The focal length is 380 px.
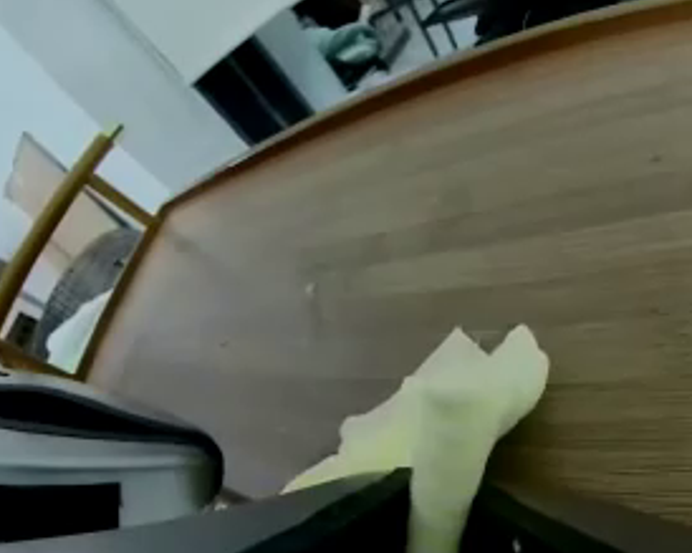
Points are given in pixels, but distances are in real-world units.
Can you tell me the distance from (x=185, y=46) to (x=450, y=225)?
830 mm

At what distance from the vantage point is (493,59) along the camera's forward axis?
21.5cm

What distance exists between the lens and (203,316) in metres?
0.290

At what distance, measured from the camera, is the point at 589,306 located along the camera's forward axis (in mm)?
109

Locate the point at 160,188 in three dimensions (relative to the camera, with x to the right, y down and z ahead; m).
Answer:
(-0.417, -0.194, 0.836)

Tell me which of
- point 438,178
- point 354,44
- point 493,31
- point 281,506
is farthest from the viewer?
point 354,44

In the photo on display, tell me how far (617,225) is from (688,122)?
0.063 m

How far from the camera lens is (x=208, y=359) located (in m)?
0.253

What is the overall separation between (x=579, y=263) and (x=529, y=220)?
0.032 metres

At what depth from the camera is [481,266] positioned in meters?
0.148

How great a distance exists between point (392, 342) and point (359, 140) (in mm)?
175

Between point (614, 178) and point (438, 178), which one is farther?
point (438, 178)

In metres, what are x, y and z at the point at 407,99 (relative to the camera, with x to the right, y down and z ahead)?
(0.042, -0.130, 0.264)

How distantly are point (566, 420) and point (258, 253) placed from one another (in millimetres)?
234

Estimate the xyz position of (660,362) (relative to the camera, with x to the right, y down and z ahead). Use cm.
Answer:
(9.0, 2.5, 8.5)

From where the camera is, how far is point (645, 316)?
0.094 m

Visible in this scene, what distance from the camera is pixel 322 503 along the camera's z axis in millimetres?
81

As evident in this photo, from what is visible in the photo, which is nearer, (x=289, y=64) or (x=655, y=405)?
(x=655, y=405)

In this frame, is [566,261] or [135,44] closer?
[566,261]

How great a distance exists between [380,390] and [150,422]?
0.282 ft

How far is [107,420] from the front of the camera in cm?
13.1

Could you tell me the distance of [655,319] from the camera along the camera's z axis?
0.300 feet

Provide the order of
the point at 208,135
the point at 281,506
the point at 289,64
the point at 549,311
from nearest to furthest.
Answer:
the point at 281,506 < the point at 549,311 < the point at 208,135 < the point at 289,64
